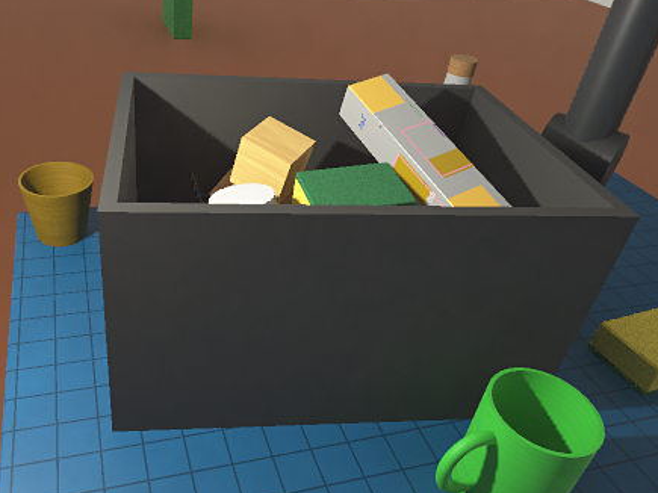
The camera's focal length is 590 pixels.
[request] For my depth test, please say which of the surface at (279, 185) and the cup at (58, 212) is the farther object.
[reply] The cup at (58, 212)
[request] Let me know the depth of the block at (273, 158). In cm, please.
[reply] About 51.6 cm
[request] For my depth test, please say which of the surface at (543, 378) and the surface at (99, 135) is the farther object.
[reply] The surface at (99, 135)
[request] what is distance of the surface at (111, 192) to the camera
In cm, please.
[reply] About 37.6 cm
